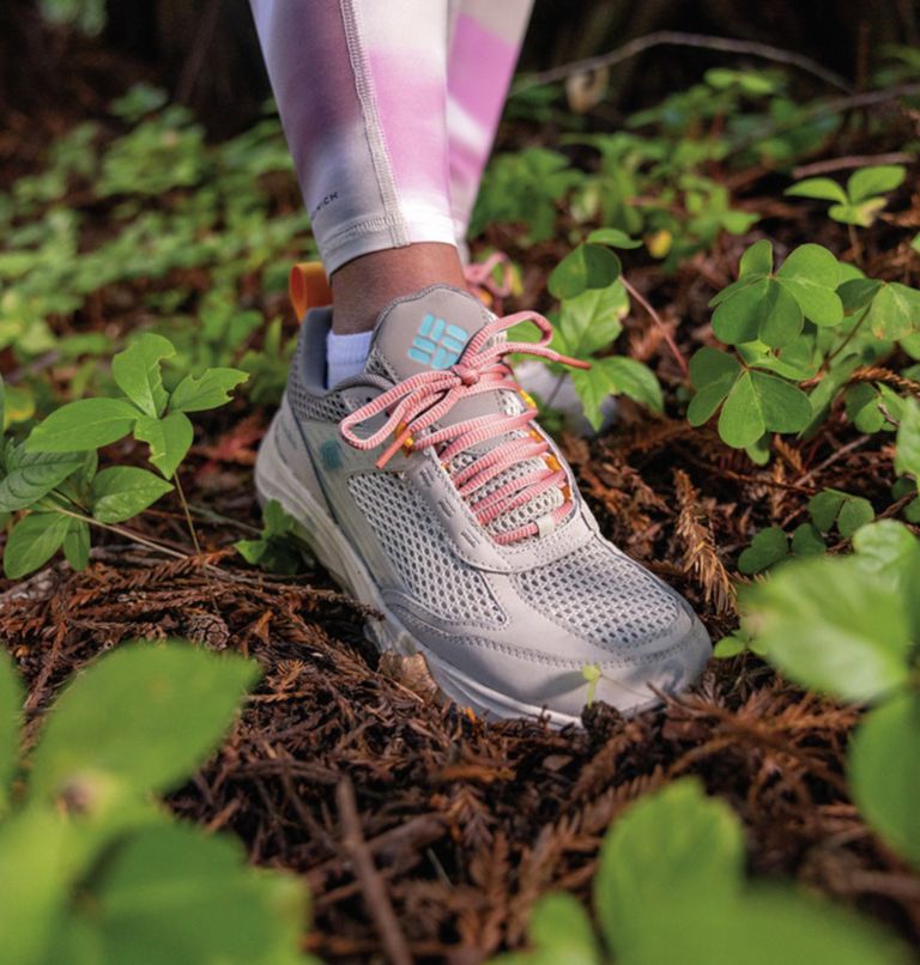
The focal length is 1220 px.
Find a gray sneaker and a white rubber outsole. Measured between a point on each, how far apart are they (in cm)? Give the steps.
Gray sneaker: at (467, 520), depth ≈ 55.7 cm
White rubber outsole: at (370, 592), depth ≈ 59.4 cm
Gap in the image plane ≈ 5.9 cm
Depth gap = 59.4 − 55.7 = 3.7 cm
Straight-line distance = √(gap in the image plane² + depth gap²) = √(5.9² + 3.7²) = 7.0 cm
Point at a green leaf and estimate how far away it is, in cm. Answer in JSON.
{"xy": [140, 717], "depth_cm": 38.3}
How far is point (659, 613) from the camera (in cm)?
53.0
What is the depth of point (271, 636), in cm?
57.4
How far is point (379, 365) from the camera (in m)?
0.576
